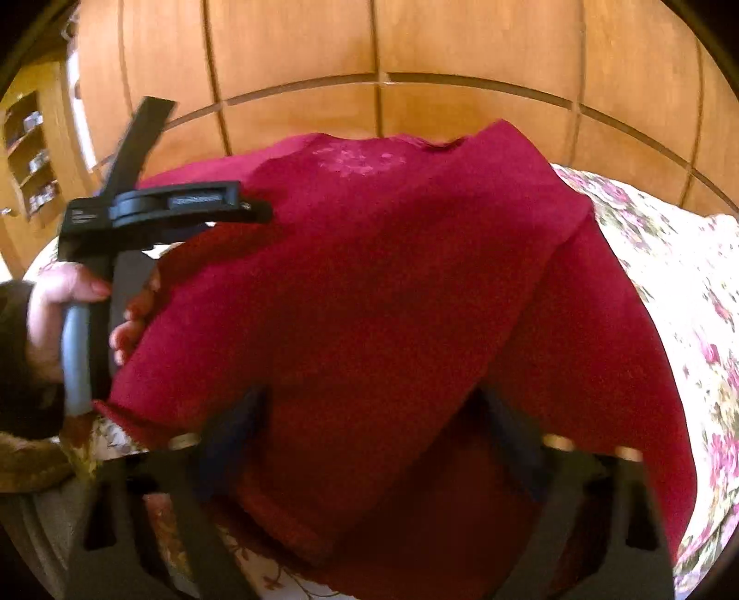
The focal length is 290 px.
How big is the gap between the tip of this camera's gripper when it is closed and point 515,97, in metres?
0.56

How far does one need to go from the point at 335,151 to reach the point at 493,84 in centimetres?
33.8

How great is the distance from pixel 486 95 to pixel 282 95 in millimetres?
425

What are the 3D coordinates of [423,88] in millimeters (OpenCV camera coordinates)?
(103, -414, 409)

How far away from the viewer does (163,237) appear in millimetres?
152

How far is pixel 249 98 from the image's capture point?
1.574 feet

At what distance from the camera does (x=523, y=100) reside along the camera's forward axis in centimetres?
36.2

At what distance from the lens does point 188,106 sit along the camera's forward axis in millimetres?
493

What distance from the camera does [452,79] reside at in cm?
37.8

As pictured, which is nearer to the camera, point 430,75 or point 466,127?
point 430,75

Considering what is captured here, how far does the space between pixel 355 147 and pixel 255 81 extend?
38.1cm

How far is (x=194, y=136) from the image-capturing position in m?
0.57

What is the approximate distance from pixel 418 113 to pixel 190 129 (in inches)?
24.18

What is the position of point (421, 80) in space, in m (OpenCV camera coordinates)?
(0.098, -0.426, 0.397)

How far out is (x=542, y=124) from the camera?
1.253 ft

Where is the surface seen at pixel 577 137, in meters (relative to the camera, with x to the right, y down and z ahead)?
(0.412, -0.336, 0.367)

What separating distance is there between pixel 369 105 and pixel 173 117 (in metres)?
0.58

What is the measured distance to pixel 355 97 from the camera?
45.4 centimetres

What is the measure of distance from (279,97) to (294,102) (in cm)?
4.2

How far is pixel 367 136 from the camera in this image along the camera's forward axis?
516mm

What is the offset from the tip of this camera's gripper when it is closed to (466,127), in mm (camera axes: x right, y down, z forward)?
(189, -387, 315)
